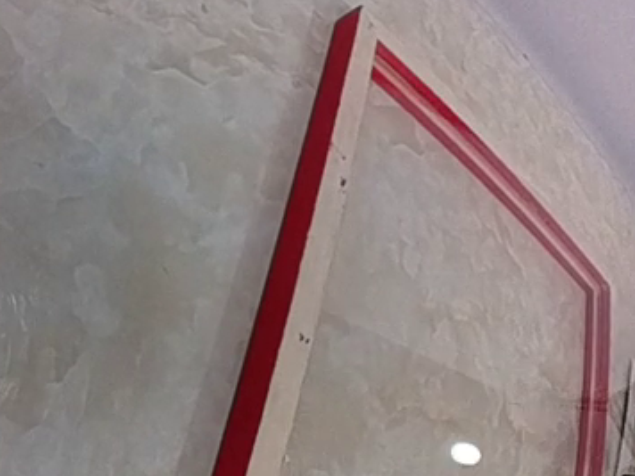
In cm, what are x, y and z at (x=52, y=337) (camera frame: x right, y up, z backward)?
(-8.5, -3.2, -18.9)

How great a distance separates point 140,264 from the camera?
219 mm

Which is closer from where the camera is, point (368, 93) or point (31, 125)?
point (31, 125)

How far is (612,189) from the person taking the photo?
62.2 centimetres

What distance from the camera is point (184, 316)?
22.7 cm

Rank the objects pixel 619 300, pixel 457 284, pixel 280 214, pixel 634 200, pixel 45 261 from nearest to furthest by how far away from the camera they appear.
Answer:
pixel 45 261 → pixel 280 214 → pixel 457 284 → pixel 619 300 → pixel 634 200

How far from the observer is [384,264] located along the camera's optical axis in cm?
31.4

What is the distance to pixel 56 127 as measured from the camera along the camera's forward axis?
20.7 centimetres

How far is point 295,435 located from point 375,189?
134 millimetres

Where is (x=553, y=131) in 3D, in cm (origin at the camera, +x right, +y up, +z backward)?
(21.2, 9.6, -53.3)

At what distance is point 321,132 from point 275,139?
0.078ft

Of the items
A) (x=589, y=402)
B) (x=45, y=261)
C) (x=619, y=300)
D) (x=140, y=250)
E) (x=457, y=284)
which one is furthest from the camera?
(x=619, y=300)

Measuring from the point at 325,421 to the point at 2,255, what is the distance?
0.15 metres

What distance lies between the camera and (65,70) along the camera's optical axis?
8.47 inches

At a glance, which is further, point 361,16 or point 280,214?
point 361,16

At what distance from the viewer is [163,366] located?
21.5cm

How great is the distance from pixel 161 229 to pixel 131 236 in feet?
0.04

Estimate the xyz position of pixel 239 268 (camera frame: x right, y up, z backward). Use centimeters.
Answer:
(-3.1, -1.2, -25.0)

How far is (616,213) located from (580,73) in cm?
14.8

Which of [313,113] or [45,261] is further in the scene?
[313,113]

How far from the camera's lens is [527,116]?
495 millimetres

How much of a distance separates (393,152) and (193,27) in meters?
0.13

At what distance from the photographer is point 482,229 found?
39.4cm
